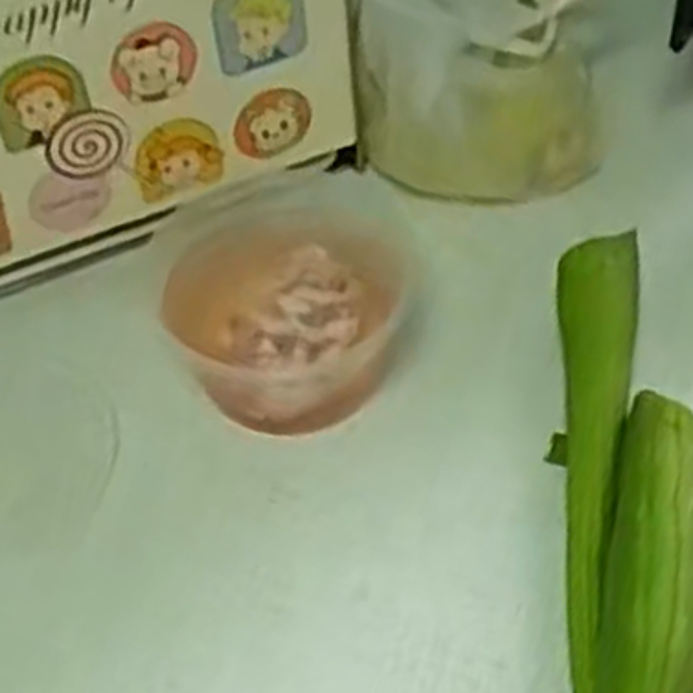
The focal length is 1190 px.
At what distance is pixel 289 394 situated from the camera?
0.72 m

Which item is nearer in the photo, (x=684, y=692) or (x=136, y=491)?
(x=684, y=692)

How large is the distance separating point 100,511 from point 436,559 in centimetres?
21.0

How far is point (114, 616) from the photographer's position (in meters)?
0.69

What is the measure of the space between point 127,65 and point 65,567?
0.31 metres

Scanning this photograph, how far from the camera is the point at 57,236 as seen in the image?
814 mm

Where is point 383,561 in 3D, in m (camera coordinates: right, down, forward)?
(0.022, 0.127, 0.695)

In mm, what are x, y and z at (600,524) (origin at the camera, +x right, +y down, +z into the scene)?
(138, 97, 645)

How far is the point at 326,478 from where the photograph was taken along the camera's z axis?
0.73m

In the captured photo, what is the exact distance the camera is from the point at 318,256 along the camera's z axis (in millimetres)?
779

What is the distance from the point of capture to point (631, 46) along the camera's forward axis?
1012 mm

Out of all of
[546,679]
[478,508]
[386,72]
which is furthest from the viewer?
[386,72]

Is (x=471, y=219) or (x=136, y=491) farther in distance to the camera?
(x=471, y=219)

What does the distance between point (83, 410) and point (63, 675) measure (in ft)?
0.60

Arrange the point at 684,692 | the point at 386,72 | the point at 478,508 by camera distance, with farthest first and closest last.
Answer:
the point at 386,72
the point at 478,508
the point at 684,692

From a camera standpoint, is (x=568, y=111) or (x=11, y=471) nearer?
(x=11, y=471)

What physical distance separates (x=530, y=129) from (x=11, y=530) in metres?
0.45

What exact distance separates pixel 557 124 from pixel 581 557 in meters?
0.36

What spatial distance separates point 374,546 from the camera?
0.70 metres

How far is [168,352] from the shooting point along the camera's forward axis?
788mm

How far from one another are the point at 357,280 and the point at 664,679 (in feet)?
1.05

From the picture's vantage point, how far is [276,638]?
0.66m

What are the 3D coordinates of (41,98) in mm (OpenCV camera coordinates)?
(-185, -150, 728)
